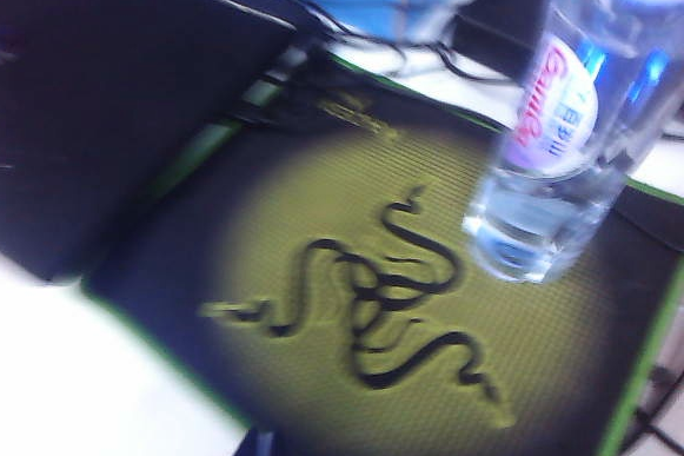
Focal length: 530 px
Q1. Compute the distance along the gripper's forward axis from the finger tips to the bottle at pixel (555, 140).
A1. 13.3 cm.

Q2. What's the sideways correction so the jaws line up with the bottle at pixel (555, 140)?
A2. Right 9.9 cm.

